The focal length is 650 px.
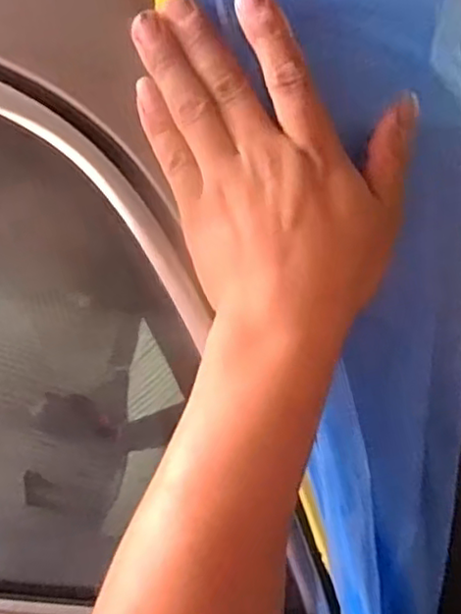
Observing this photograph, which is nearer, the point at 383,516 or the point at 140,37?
the point at 140,37

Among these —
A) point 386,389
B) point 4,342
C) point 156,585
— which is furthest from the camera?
point 4,342

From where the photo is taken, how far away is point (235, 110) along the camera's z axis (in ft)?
1.01

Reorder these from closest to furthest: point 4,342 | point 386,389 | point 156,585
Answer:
point 156,585 < point 386,389 < point 4,342

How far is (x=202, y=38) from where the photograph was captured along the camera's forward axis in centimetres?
31.2

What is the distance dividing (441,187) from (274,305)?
0.12 meters

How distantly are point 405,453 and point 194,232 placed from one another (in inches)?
6.58

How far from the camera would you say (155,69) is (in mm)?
315

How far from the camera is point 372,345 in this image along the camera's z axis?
347 mm

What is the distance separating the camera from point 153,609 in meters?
0.24

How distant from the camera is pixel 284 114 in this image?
0.30 meters

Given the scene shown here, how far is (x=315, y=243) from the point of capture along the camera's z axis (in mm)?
288

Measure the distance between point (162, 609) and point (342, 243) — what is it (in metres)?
0.17

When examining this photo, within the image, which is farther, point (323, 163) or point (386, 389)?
point (386, 389)

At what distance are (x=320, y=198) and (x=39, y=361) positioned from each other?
110.7cm

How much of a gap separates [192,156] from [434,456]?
0.21m

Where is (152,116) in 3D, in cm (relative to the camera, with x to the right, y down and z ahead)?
(-3.8, -9.0, 31.9)

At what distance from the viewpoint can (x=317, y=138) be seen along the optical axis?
11.82 inches

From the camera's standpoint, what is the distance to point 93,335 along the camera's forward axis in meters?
1.36

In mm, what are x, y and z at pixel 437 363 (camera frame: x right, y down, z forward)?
(109, 31, 351)

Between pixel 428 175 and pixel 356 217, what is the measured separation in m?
0.06

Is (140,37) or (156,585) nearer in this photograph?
(156,585)

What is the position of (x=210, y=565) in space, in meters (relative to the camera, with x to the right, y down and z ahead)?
(-0.008, 0.101, 0.244)
